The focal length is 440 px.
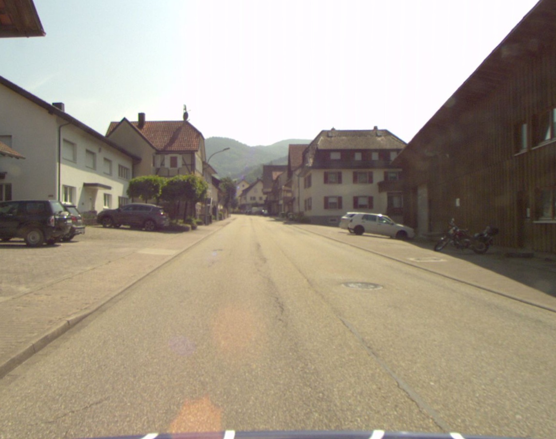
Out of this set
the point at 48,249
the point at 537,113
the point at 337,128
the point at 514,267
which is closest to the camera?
the point at 514,267

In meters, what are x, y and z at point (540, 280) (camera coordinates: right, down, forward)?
(6.11, 1.42, 11.24)

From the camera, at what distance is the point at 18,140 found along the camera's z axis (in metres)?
24.3

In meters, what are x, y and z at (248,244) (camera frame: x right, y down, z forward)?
(-1.51, 1.16, 20.28)

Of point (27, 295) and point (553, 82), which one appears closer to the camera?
point (27, 295)

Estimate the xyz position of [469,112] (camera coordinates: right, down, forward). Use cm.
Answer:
(898, -516, 2220)

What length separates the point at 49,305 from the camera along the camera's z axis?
720 centimetres

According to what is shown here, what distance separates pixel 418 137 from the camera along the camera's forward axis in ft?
99.4

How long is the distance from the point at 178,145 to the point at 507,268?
121 ft

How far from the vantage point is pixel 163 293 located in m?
8.78

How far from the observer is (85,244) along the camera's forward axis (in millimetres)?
18965

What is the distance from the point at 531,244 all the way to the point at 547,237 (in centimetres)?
149

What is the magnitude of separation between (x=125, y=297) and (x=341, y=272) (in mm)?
5747

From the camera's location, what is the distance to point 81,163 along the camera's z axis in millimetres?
28323

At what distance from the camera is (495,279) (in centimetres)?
1101

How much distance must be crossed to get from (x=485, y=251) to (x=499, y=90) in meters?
6.42

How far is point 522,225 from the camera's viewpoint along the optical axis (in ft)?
54.9

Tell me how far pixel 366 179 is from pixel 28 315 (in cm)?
5022

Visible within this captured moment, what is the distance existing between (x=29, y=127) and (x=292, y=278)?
21.7 m

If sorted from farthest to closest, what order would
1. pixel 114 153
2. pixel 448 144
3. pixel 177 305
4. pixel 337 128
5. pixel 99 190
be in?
1. pixel 337 128
2. pixel 114 153
3. pixel 99 190
4. pixel 448 144
5. pixel 177 305

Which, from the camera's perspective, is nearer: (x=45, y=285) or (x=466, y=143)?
(x=45, y=285)

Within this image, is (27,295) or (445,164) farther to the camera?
(445,164)

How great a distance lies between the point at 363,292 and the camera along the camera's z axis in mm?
9045
